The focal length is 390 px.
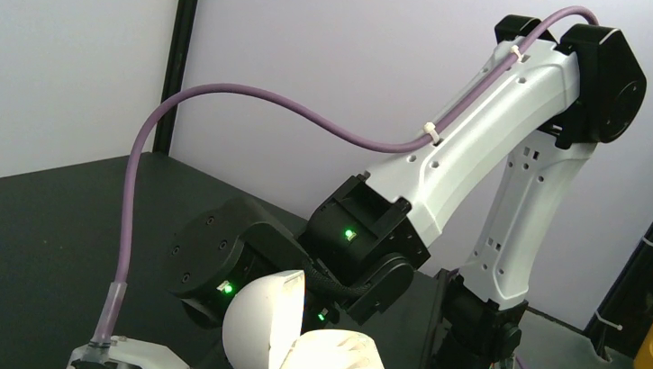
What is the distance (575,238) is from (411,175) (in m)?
0.593

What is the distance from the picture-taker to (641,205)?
0.661 meters

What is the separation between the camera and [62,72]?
683 millimetres

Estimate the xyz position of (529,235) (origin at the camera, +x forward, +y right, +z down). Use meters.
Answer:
(0.395, 0.206, 0.052)

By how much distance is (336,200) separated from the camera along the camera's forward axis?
0.978ft

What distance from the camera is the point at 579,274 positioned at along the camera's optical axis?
28.32 inches

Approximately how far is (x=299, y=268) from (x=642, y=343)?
765 mm

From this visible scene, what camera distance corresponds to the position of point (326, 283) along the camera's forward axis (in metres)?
0.246

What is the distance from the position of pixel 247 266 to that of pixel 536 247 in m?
0.323

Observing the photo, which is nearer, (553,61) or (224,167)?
(553,61)

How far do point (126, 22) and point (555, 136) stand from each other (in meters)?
0.774

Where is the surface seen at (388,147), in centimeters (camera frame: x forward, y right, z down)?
(29.2, 4.6, -2.8)

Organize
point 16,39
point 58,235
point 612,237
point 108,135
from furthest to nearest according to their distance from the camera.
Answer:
point 108,135, point 612,237, point 16,39, point 58,235

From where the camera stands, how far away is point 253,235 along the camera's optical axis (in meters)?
0.221

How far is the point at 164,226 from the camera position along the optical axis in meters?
0.649

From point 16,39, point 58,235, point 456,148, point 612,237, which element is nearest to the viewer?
point 456,148

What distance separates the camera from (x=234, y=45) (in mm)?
861

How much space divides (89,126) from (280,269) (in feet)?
2.364

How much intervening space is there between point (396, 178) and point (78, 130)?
2.370 ft

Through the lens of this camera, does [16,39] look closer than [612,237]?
Yes

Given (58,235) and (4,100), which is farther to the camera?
(4,100)

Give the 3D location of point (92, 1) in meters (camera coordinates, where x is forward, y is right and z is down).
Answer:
(0.680, -0.411, -0.321)

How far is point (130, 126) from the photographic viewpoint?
0.875m
